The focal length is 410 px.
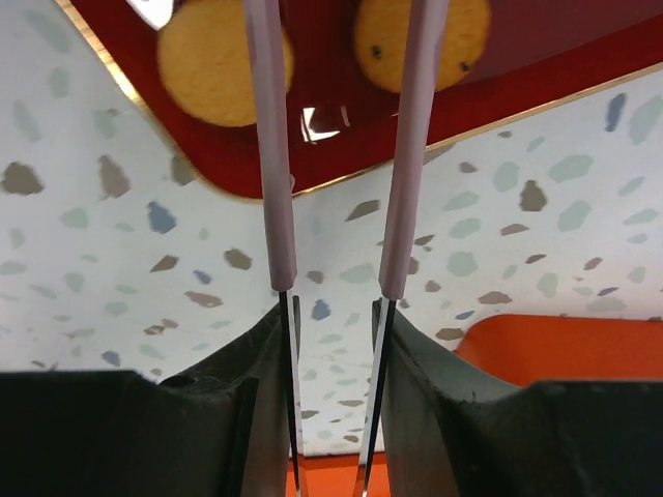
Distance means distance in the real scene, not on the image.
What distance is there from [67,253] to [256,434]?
183mm

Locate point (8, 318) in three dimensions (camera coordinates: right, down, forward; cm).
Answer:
(-19.2, 3.7, 23.3)

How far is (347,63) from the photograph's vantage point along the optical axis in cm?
14.2

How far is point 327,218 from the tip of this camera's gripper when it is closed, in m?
0.06

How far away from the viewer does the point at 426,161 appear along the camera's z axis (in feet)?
0.57

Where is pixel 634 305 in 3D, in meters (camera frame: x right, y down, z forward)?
(0.186, 0.032, 0.255)

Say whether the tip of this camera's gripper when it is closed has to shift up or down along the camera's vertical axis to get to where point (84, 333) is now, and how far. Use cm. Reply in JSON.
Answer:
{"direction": "down", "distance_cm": 3.1}

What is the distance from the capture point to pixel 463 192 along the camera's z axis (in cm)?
18.6

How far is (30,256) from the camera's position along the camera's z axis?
0.20m

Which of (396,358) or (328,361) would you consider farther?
(328,361)

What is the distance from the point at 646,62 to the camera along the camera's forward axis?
130mm

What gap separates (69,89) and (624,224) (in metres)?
0.25

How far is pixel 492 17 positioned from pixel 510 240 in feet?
0.36

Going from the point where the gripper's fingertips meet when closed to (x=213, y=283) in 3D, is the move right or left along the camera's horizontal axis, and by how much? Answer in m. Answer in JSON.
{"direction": "left", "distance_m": 0.067}

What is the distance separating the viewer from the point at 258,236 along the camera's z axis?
19.9cm

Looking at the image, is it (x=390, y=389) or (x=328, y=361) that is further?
(x=328, y=361)

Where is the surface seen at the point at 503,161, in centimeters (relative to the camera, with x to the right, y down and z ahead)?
(7.1, -4.1, 17.6)

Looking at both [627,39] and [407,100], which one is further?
[627,39]

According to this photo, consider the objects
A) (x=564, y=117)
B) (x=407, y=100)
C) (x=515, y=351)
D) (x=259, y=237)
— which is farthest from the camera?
(x=515, y=351)

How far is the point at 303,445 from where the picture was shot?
386 mm

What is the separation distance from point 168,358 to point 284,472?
7.83 inches

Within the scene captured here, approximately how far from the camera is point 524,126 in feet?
0.54

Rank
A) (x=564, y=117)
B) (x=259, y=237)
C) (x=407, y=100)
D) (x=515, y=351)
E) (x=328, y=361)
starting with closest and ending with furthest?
(x=407, y=100), (x=564, y=117), (x=259, y=237), (x=515, y=351), (x=328, y=361)

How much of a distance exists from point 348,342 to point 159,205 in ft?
0.47

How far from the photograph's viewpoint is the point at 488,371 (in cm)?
23.8

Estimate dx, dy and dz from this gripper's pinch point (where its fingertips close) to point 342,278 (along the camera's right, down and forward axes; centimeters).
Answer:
(0.3, -0.5, 7.3)

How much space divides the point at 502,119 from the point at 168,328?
21.4 cm
